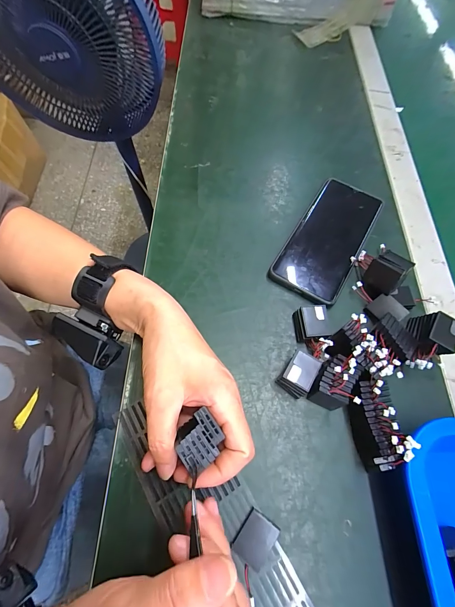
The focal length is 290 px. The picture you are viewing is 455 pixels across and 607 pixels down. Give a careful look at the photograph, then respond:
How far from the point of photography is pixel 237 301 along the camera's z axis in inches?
12.01

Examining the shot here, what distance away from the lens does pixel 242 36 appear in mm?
516

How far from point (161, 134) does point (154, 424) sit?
4.746 feet

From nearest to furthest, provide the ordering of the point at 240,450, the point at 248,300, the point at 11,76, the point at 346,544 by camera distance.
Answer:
the point at 240,450, the point at 346,544, the point at 248,300, the point at 11,76

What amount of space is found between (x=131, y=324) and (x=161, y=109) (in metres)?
1.484

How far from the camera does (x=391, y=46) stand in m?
0.573

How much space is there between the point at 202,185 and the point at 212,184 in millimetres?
12

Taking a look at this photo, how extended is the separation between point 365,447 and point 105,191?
52.00 inches

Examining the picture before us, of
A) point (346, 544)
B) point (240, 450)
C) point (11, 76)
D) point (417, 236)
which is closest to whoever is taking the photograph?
point (240, 450)

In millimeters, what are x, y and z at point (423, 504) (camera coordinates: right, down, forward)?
(131, 135, 196)

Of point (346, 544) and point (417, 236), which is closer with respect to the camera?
point (346, 544)

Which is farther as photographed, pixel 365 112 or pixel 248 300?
pixel 365 112

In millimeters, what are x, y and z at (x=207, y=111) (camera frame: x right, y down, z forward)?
(-29, -283, 431)

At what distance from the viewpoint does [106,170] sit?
4.248 ft

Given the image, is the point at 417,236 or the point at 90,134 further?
the point at 90,134

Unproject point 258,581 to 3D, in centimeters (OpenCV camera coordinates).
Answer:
(2.2, 20.2, 21.3)

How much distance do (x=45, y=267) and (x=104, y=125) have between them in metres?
0.424

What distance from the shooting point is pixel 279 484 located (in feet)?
0.788

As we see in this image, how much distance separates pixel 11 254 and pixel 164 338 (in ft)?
0.583

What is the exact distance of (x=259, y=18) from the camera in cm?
52.8

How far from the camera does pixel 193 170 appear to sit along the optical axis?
378 millimetres

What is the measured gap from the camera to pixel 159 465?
20.6cm

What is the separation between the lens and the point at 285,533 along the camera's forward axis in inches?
8.89
